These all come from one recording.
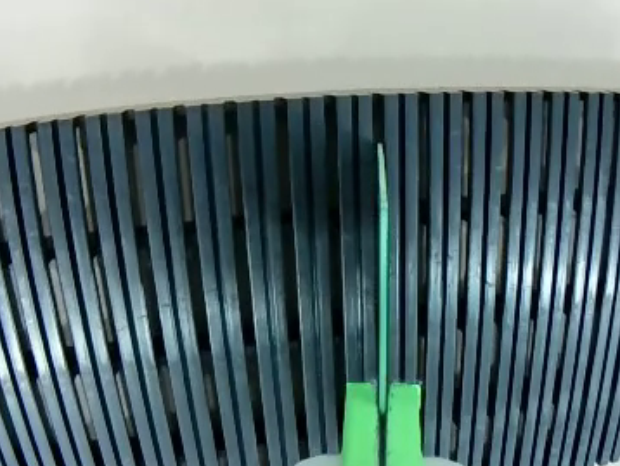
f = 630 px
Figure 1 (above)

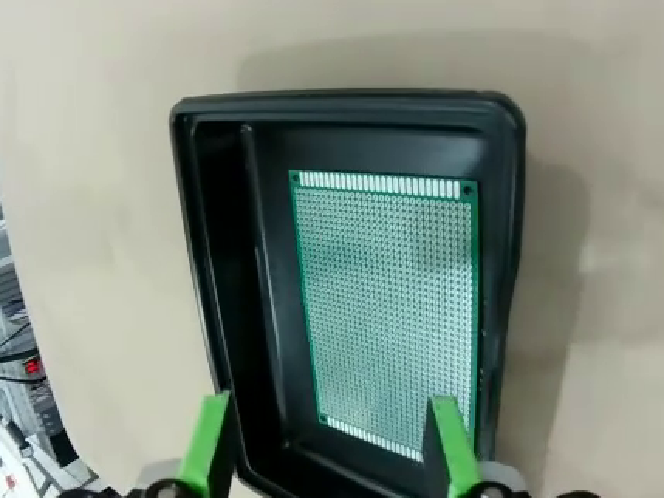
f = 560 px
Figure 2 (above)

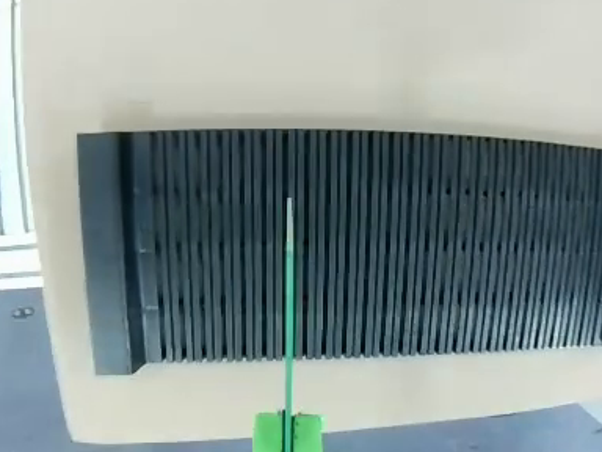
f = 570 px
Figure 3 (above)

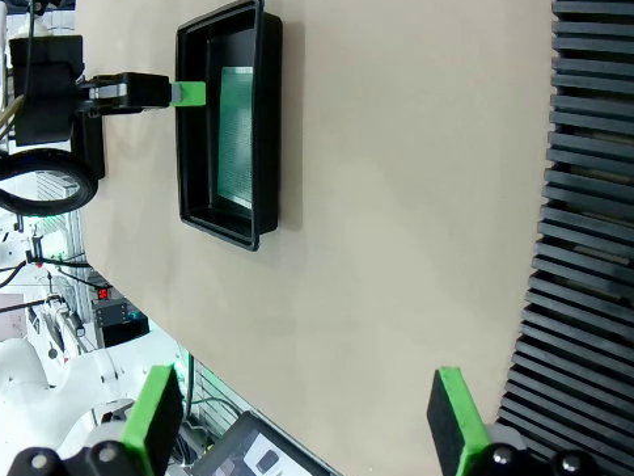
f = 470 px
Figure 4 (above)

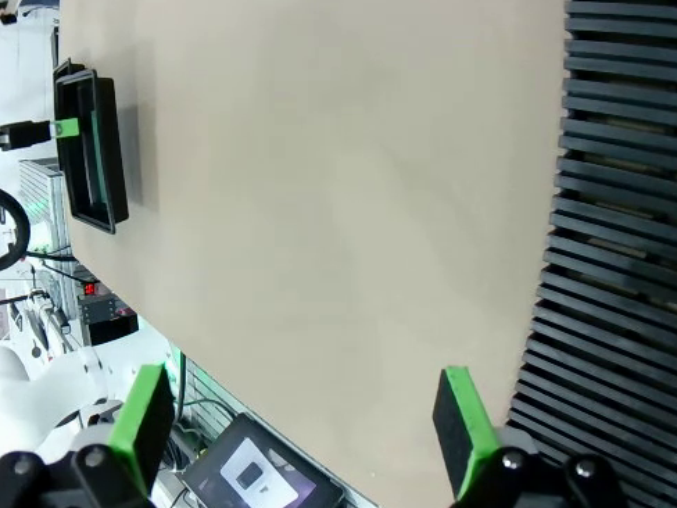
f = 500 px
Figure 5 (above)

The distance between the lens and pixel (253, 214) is 40 centimeters.
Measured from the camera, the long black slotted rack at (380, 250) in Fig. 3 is 43 centimeters away.
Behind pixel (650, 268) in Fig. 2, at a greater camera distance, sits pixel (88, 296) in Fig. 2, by 24 centimeters.
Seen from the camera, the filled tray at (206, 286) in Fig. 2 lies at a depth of 23 centimeters.
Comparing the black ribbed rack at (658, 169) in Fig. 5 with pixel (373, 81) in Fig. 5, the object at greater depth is pixel (373, 81) in Fig. 5.
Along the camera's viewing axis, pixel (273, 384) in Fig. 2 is 26 centimeters out.
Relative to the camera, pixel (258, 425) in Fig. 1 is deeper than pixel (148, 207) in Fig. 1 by 3 centimeters.
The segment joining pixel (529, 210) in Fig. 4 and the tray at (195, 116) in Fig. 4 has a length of 31 centimeters.
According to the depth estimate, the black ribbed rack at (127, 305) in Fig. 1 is 21 centimeters from the camera.
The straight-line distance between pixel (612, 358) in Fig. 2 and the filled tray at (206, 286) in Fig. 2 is 16 centimeters.
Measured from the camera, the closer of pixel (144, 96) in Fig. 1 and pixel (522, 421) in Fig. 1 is pixel (144, 96) in Fig. 1.
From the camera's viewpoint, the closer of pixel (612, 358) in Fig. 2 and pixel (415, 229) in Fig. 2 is pixel (612, 358) in Fig. 2.
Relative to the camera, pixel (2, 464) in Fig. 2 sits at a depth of 158 centimeters.
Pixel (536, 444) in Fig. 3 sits 157 centimeters from the camera.
